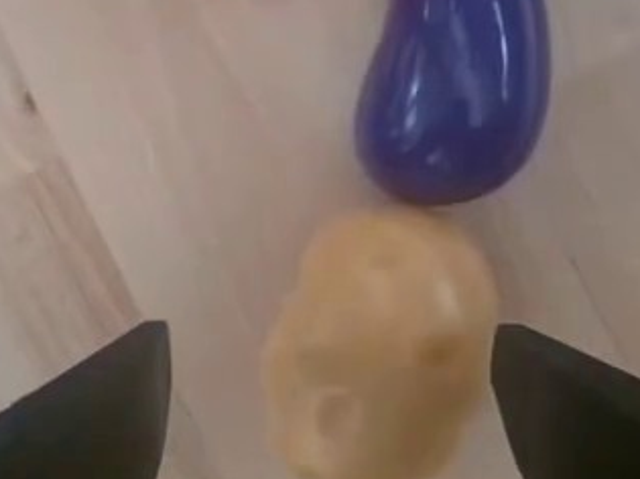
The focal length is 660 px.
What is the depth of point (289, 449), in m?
0.124
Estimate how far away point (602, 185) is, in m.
0.139
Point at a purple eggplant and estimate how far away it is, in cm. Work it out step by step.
Position in the image: (462, 63)
Edge pixels: (378, 43), (549, 43)
Span in pixels = 549 − 378 = 171 px
Actual span ≈ 3.0 cm
Depth = focal length × actual span / span in pixels = 660 × 3.0 / 171 = 11.6 cm
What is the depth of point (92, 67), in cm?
15.7
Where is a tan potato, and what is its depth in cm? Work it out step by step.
Position in the image: (378, 374)
Edge pixels: (281, 309), (482, 397)
Span in pixels = √((482 − 281)² + (397 − 309)²) = 219 px
Actual span ≈ 4.1 cm
Depth = focal length × actual span / span in pixels = 660 × 4.1 / 219 = 12.4 cm
